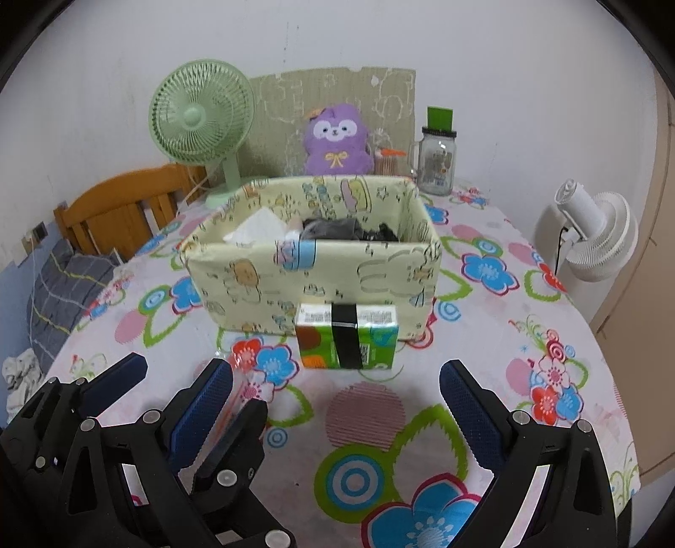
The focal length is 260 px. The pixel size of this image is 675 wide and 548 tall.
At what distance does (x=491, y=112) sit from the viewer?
0.45 metres

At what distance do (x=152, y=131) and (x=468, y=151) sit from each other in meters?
0.72

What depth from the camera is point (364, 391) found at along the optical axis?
0.19m

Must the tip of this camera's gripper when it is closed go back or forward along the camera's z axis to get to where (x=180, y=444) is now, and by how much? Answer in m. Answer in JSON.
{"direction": "back", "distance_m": 0.069}

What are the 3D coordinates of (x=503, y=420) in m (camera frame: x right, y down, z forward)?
(0.054, 0.043, 0.063)

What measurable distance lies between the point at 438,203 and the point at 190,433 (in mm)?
502

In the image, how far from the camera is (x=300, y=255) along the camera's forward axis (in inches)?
6.47

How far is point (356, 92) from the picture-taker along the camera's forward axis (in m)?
0.47

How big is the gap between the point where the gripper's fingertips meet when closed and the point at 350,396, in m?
0.07

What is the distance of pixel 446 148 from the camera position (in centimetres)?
41.7

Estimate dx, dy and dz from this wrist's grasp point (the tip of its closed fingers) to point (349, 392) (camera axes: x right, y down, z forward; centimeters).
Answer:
(0.9, 4.2, 5.8)

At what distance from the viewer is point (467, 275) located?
0.925ft

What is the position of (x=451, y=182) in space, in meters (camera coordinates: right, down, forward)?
(0.238, -0.218, 0.465)

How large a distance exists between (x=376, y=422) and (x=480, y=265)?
23.9 cm

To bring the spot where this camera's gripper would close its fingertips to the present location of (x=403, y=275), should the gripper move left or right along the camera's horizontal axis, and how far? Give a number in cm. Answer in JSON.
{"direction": "right", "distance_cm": 4.3}

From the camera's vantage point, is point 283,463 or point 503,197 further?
point 503,197

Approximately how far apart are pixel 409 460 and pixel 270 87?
71.2cm

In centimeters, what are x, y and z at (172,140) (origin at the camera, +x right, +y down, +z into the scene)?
(-30.5, -27.8, 35.6)

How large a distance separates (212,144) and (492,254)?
495 mm

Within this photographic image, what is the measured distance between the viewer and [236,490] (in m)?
0.06

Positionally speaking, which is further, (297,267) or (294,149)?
(294,149)

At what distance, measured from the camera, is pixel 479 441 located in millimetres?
68

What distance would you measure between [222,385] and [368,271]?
0.11m

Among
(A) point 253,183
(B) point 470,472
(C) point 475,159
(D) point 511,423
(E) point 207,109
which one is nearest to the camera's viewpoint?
(D) point 511,423

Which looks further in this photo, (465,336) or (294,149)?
(294,149)

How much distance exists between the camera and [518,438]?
0.05 meters

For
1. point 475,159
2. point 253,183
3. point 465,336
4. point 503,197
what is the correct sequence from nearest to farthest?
point 465,336
point 253,183
point 475,159
point 503,197
